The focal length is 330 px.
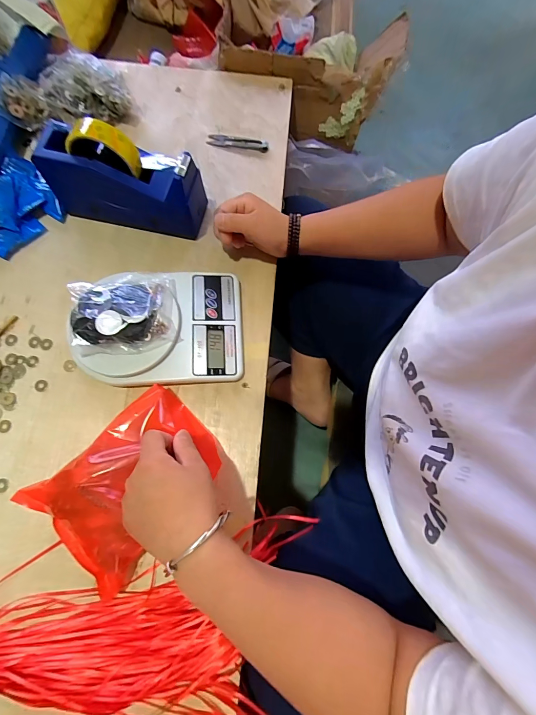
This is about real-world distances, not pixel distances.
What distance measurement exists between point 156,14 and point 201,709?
153.4 centimetres

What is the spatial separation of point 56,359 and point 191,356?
183mm

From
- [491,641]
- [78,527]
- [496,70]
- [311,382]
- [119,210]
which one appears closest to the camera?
[491,641]

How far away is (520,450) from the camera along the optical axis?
201 mm

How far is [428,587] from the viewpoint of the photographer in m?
0.246

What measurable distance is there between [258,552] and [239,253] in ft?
1.268

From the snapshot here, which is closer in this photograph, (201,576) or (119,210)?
(201,576)

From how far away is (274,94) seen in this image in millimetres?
583

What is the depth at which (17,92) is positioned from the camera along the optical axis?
0.474 meters

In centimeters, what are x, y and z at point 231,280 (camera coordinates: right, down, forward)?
(-5.1, -10.5, 45.0)

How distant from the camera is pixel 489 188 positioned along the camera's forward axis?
0.275m

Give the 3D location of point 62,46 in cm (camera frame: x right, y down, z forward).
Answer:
(-34.8, -52.2, 55.1)

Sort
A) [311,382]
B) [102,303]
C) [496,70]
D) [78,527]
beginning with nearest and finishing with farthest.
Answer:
1. [78,527]
2. [102,303]
3. [311,382]
4. [496,70]

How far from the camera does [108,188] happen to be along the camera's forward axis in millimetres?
418

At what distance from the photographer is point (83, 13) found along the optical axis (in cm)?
85.1

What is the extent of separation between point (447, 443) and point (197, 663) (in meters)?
0.323

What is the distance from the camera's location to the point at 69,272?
0.460 meters

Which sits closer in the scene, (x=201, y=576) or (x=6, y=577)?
(x=201, y=576)

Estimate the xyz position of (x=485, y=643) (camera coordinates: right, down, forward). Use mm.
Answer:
(129, 171, 195)

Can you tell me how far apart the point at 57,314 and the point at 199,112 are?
40.0cm

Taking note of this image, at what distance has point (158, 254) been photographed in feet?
1.545

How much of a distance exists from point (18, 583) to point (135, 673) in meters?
0.158
